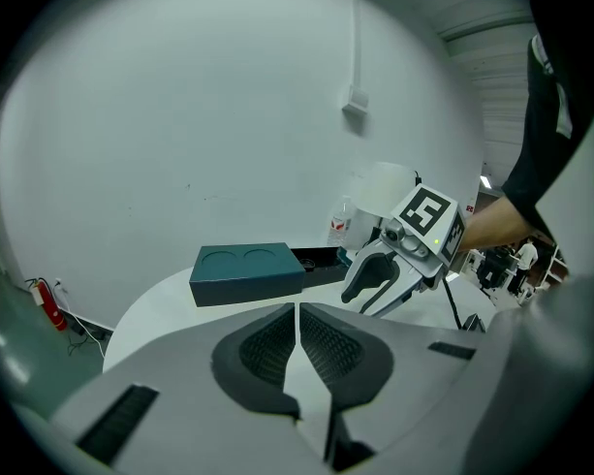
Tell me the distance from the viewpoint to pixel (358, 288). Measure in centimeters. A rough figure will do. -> 22 centimeters
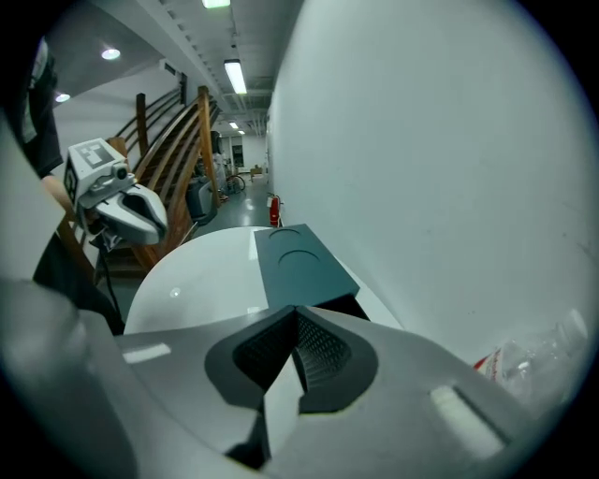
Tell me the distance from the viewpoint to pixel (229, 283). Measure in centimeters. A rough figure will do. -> 30 centimeters
